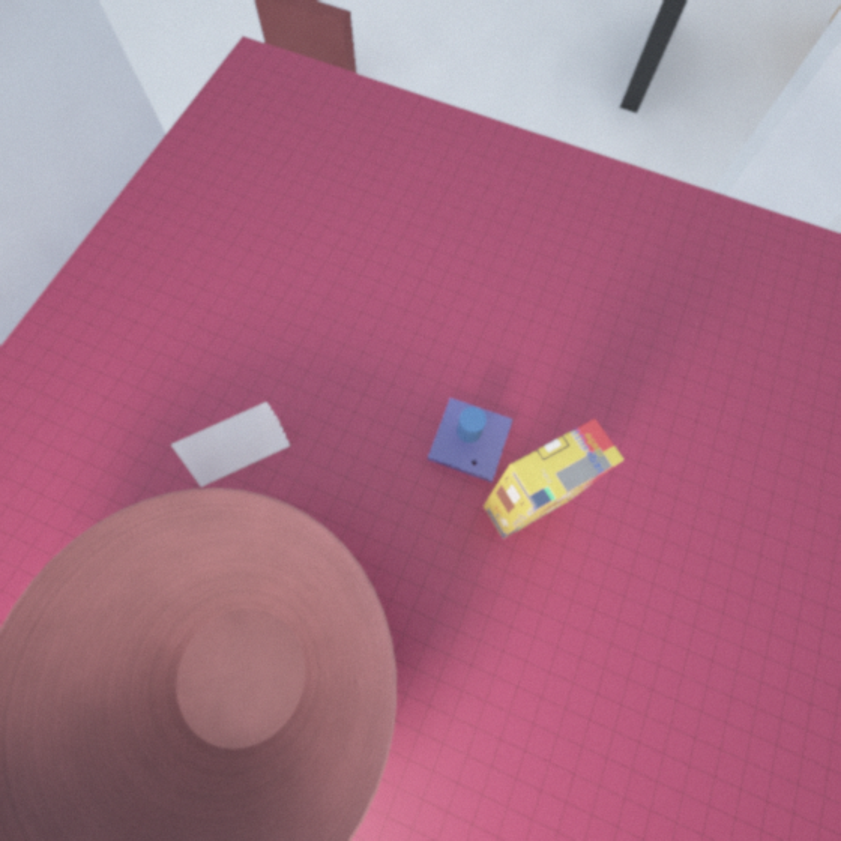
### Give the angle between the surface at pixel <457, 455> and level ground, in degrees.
0°

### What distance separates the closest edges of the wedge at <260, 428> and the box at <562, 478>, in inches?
7 inches

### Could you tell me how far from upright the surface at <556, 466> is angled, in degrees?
90°

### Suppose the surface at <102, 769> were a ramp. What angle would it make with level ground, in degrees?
54°

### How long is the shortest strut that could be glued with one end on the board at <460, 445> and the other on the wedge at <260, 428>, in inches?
5 inches

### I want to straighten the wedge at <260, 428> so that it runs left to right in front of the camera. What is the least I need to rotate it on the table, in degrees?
27°

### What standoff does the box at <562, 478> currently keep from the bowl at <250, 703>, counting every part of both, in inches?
5 inches

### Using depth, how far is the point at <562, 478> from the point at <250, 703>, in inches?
12 inches

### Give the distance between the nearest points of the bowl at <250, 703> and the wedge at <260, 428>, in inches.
3 inches

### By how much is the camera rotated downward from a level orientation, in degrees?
70°

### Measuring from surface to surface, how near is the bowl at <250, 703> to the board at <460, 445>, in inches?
6 inches

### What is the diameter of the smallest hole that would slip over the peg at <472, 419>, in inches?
1 inch

